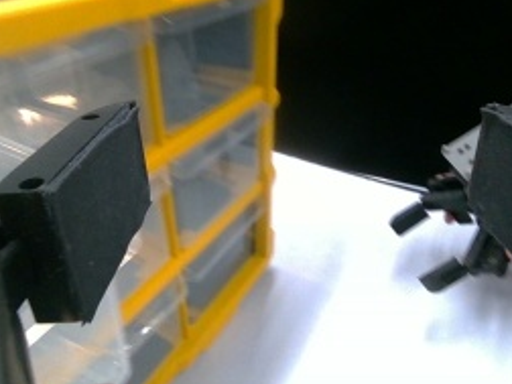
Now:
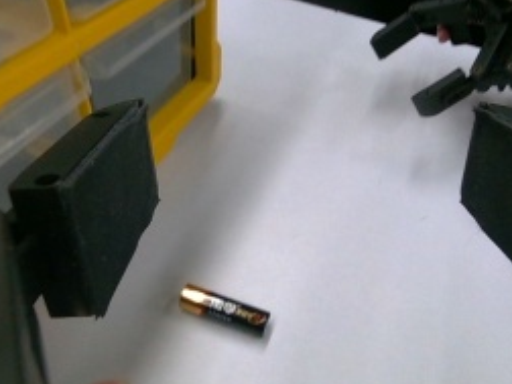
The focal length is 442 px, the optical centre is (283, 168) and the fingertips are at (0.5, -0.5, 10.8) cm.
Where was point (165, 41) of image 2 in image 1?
[235, 244]
